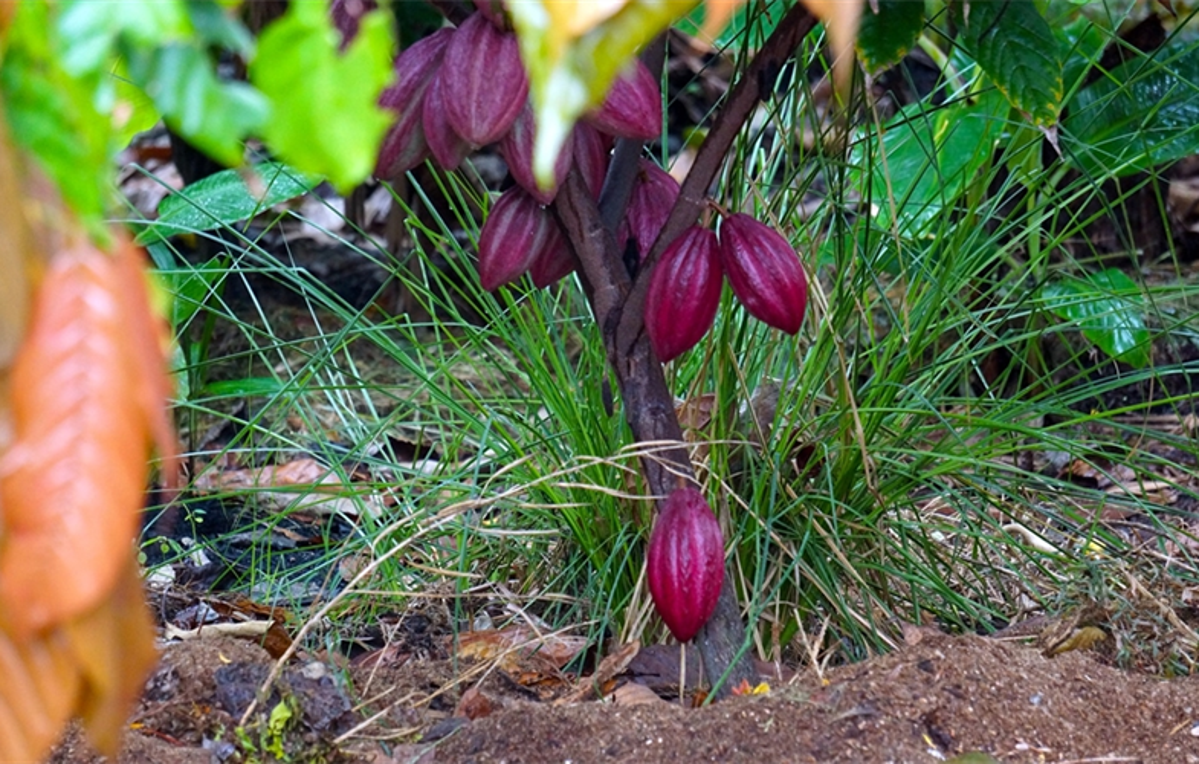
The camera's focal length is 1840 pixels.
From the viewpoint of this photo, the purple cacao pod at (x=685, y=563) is 1.84 meters away.
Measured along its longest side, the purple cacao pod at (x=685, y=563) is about 0.15 meters.
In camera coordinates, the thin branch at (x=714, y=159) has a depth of 1.81 meters.
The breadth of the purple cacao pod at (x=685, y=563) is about 0.08 meters.
